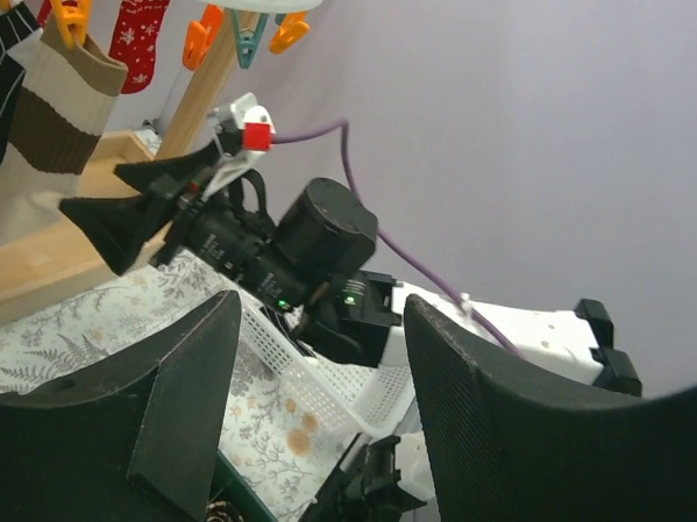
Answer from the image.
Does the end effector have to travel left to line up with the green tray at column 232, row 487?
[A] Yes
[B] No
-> A
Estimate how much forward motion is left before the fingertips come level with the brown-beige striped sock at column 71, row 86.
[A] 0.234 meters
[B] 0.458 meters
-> A
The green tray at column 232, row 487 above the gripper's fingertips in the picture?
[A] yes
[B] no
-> B
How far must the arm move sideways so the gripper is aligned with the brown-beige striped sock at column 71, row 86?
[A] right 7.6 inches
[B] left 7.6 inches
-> B
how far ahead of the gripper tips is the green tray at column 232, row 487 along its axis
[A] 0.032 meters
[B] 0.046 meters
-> A
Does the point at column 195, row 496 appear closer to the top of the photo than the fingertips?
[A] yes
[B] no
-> B
